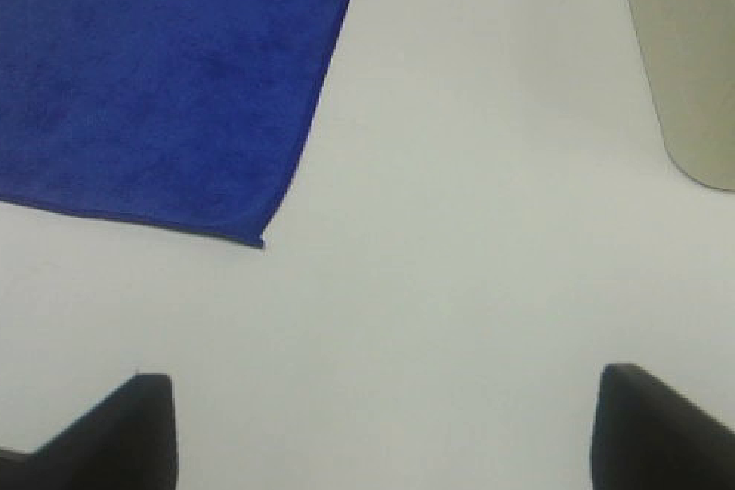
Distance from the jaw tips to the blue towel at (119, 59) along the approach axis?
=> The gripper's remaining advance to be level with the blue towel at (119, 59) is 0.346 meters.
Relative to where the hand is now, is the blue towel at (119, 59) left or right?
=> Relative to my fingers, the blue towel at (119, 59) is on my left.
